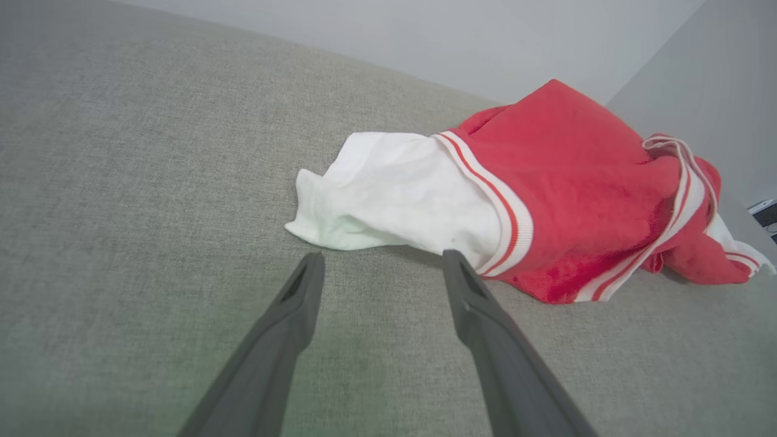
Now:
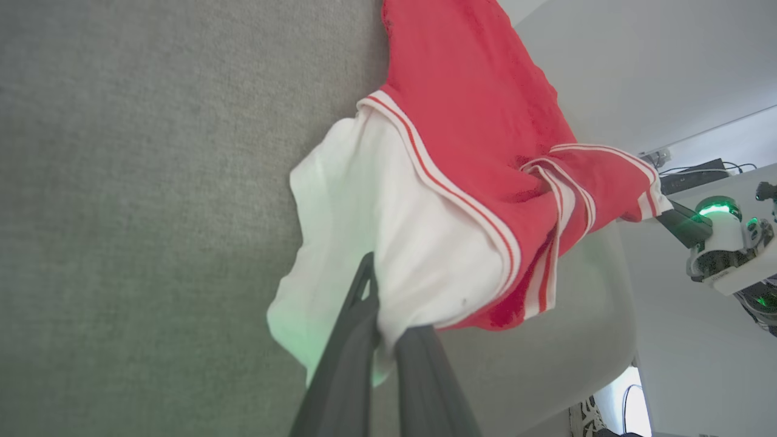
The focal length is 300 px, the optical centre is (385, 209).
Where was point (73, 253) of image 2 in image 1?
out of view
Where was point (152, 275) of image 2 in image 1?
out of view
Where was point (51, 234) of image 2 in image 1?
out of view
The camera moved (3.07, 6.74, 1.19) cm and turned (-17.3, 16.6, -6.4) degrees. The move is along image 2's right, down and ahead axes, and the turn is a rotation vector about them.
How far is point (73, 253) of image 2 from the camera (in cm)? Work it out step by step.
In image 1: out of view, so can't triangulate
Estimated depth ≈ 10.6 cm
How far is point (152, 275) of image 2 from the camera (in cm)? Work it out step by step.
In image 1: out of view, so can't triangulate
Estimated depth ≈ 11.9 cm
